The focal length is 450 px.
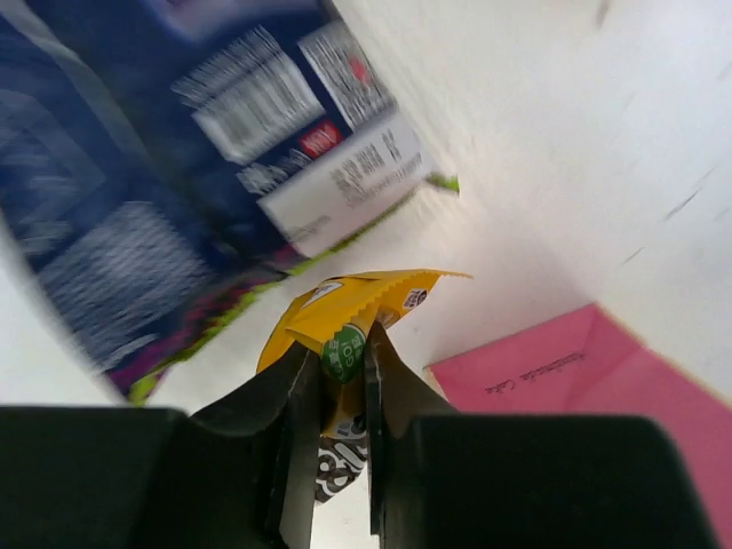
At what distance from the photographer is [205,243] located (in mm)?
183

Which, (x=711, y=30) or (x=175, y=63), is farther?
(x=711, y=30)

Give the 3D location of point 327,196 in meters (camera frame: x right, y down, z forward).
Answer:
(-0.016, -0.036, 0.188)

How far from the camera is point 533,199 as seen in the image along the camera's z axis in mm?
251

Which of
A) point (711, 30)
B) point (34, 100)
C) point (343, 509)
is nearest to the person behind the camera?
point (34, 100)

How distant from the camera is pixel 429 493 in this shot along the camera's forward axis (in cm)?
3.2

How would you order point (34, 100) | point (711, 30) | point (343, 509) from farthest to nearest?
point (343, 509) > point (711, 30) > point (34, 100)

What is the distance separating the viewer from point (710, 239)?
0.267 metres

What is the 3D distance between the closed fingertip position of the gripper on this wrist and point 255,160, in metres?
0.079

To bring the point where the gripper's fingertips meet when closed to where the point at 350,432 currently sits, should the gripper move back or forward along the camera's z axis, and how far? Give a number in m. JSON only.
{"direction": "back", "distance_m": 0.026}

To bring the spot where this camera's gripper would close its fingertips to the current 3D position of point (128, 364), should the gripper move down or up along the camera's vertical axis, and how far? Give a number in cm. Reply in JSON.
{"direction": "down", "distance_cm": 2.2}

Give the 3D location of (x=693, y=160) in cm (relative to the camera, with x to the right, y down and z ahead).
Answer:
(18.5, -6.8, 25.0)

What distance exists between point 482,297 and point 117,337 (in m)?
0.194

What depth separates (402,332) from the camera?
0.272m

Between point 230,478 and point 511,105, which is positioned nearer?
point 230,478

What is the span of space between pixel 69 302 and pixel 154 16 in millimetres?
117

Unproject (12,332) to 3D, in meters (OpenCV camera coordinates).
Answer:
(-0.205, 0.030, 0.256)

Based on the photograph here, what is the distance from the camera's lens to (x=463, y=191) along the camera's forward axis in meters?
0.247

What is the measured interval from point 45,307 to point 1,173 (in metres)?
0.054

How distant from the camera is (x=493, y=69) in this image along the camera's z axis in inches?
8.94

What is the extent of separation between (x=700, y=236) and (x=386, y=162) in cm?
20.7

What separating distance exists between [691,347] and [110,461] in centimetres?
35.0

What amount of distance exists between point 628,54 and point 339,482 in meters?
0.248

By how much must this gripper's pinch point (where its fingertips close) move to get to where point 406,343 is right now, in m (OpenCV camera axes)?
(0.031, 0.022, 0.126)

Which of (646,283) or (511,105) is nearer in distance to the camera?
(511,105)

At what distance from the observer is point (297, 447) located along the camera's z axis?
0.079 metres

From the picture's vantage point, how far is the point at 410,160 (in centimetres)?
19.6
